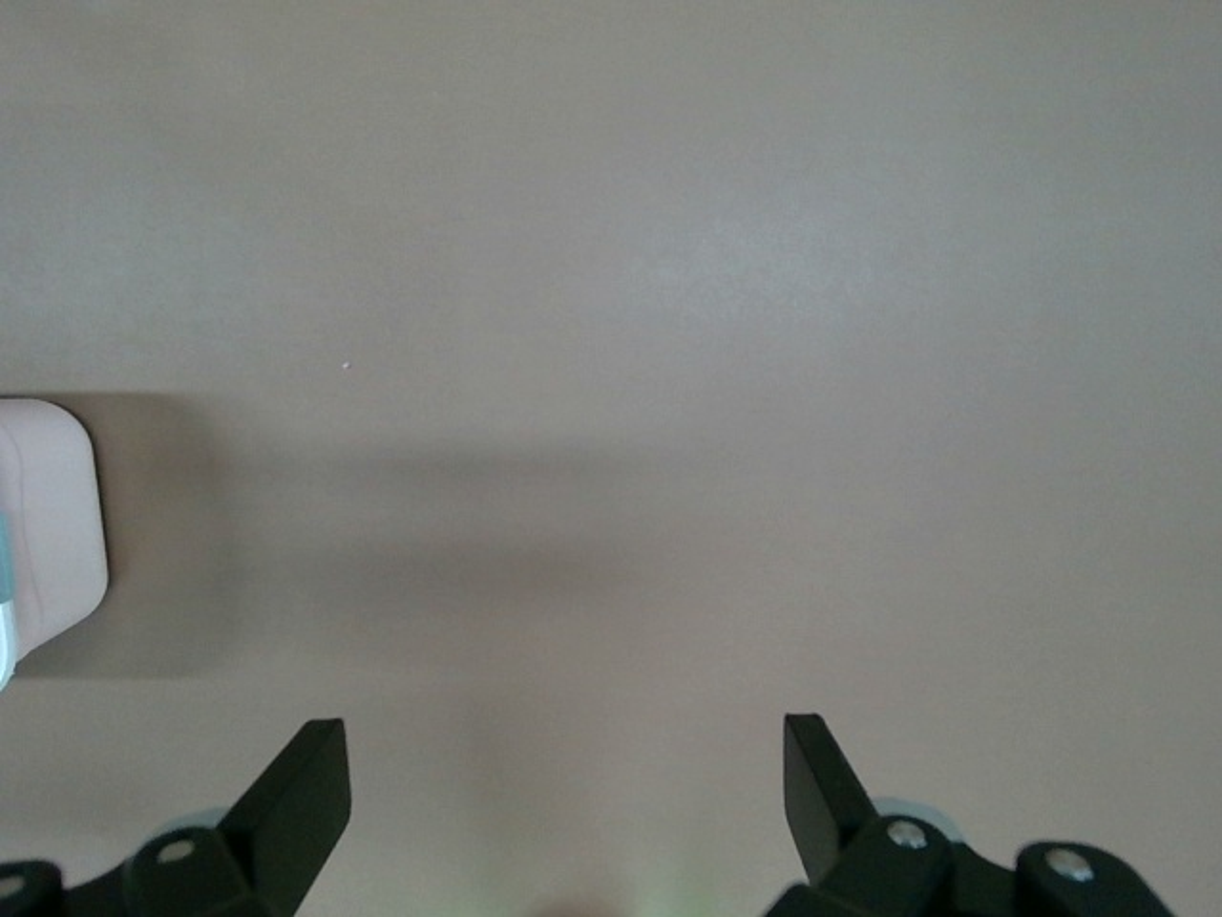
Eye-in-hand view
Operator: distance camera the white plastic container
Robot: ~56.7 centimetres
